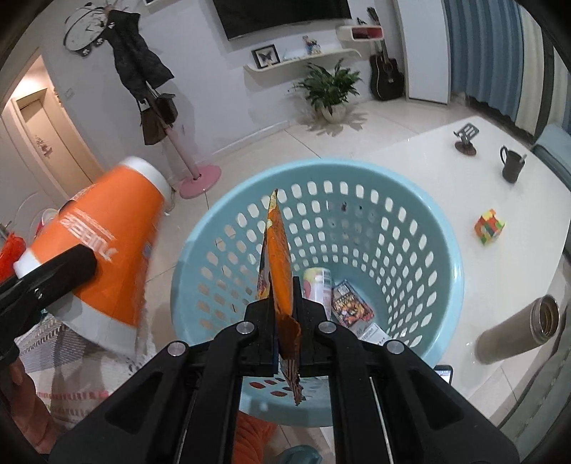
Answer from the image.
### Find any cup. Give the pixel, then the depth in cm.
<107, 250>, 9.2 centimeters

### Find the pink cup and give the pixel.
I can't spot any pink cup.

